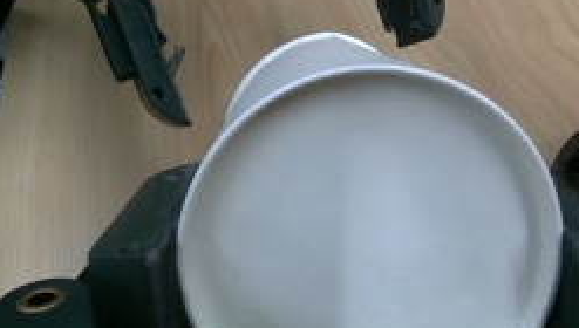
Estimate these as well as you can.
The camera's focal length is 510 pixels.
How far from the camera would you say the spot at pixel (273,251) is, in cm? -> It's 7.8 cm away.
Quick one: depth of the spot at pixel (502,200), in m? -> The camera is 0.076 m from the spot at pixel (502,200).
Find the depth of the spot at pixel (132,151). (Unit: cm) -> Roughly 26.2 cm.
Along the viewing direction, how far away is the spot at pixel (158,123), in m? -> The depth is 0.271 m.
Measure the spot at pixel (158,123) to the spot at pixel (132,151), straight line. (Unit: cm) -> approx 2.1 cm
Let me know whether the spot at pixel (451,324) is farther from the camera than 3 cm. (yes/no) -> Yes.
